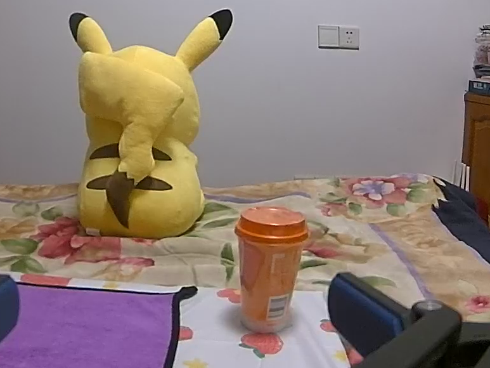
> 0.15 metres of clearance, enough for the orange cup? Return a boolean.
true
> The yellow plush toy at (140,188) is how far from the orange cup at (270,233)? (Unit: m)
The Euclidean distance from the orange cup at (270,233) to the yellow plush toy at (140,188) measures 0.386 metres.
> Which one is closer to the lens, the orange cup or the yellow plush toy, in this image?
Of the yellow plush toy and the orange cup, the one nearer the lens is the orange cup.
